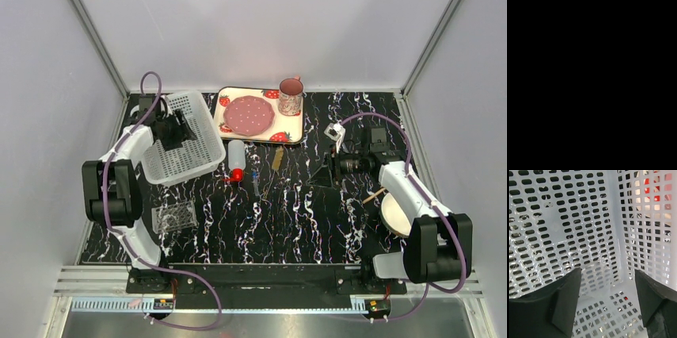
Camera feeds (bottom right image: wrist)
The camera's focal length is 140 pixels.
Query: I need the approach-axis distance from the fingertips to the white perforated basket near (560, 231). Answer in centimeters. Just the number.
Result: 6.7
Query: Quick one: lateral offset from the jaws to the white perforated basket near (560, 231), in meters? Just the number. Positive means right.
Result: -0.068
